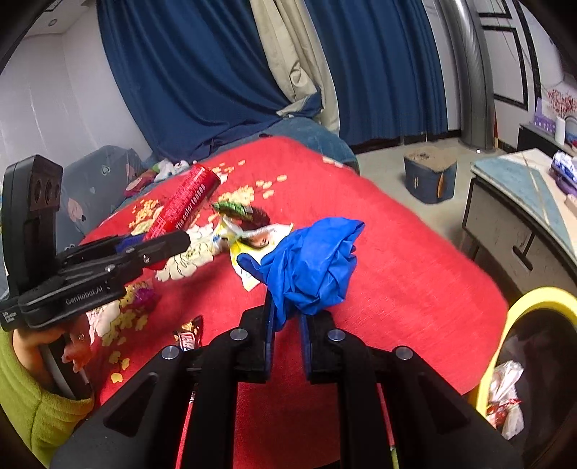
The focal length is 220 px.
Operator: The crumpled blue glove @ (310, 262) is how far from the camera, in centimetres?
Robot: Close to 8.7 cm.
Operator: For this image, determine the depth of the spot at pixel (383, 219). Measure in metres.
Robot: 0.229 m or so.
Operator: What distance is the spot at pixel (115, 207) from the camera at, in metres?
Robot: The camera is 1.238 m from the spot at pixel (115, 207).
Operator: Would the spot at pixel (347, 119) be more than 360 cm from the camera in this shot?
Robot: No.
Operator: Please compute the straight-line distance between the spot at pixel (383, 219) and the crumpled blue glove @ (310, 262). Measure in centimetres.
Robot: Roughly 17.5 cm.
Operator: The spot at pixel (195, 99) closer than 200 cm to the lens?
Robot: Yes.
